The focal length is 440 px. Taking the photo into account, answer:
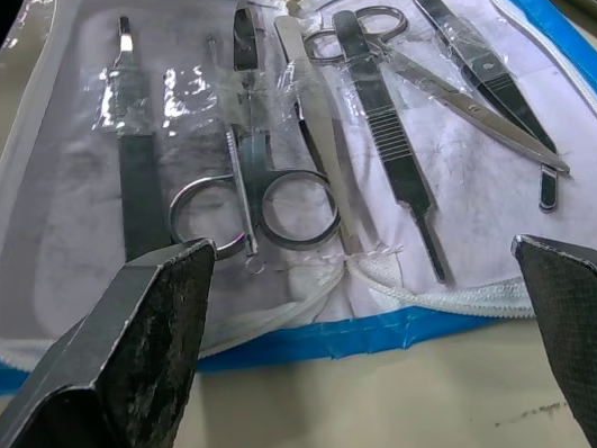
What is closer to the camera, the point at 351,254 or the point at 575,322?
the point at 575,322

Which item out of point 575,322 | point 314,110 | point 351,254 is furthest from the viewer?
point 314,110

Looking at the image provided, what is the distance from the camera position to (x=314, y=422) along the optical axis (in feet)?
0.273

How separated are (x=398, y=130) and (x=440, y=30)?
2.24 inches

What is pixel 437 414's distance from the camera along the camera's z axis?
0.264 feet

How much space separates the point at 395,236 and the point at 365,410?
1.63 inches

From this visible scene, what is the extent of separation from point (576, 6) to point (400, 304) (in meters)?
0.153

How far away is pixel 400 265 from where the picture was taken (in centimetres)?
10.2

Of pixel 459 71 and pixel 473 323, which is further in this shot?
pixel 459 71

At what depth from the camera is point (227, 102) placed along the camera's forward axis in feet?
0.440

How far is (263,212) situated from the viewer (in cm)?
11.1

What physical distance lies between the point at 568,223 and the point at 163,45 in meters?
0.139

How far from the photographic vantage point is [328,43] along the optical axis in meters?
0.155

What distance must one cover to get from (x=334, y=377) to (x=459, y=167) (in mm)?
64

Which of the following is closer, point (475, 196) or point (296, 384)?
point (296, 384)

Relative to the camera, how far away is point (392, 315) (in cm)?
9.4

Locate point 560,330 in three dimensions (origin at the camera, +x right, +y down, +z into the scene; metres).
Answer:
(0.051, 0.021, 0.082)

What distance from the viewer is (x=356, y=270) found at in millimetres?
101

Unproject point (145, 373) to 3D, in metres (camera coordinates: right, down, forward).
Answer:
(-0.022, 0.021, 0.064)

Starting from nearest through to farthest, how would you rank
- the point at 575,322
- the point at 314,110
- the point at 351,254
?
the point at 575,322 → the point at 351,254 → the point at 314,110

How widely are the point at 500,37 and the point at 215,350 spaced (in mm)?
141

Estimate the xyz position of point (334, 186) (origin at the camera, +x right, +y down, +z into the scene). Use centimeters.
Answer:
(0.9, -1.0, 11.5)

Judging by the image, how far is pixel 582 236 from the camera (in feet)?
0.330
